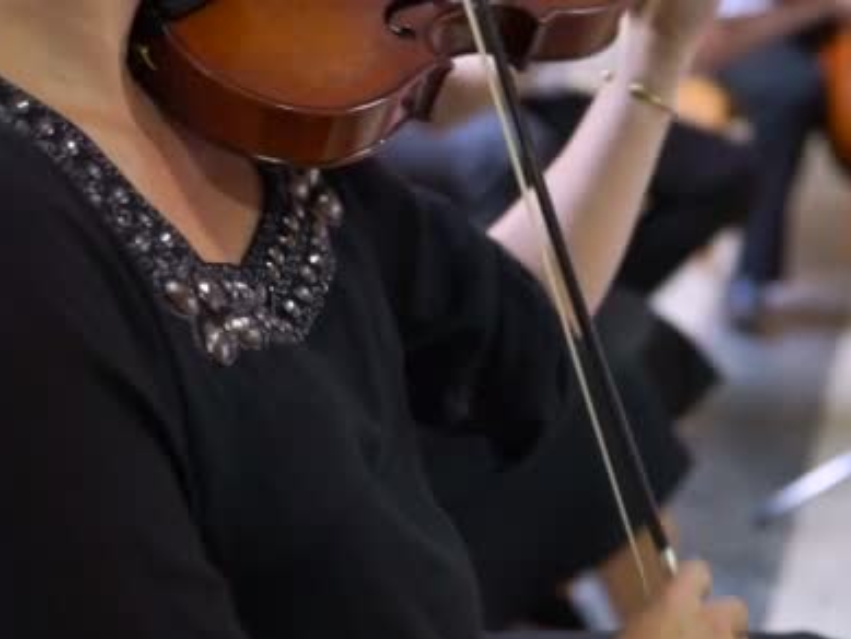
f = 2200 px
<question>Kindly provide the distance between the beaded neckline at (152, 239) and the black sleeve at (464, 316). No need to be exact. Answer in a sentence.</question>
<answer>It's about 1 ft.</answer>
<question>Guess how far the beaded neckline at (152, 239) is from the lens. No need to be exact. Answer in a sentence.</question>
<answer>The beaded neckline at (152, 239) sits about 4 ft away.</answer>
